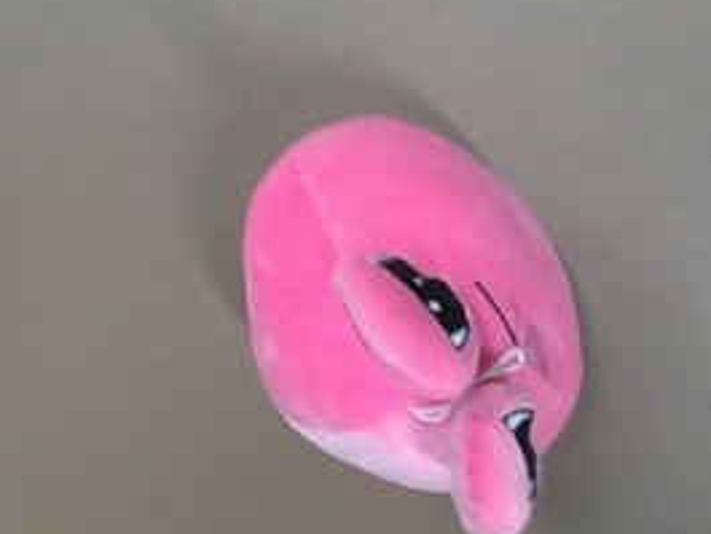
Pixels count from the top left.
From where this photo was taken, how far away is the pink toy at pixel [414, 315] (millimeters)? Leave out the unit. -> 374
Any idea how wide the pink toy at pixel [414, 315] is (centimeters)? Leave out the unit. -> 17.3
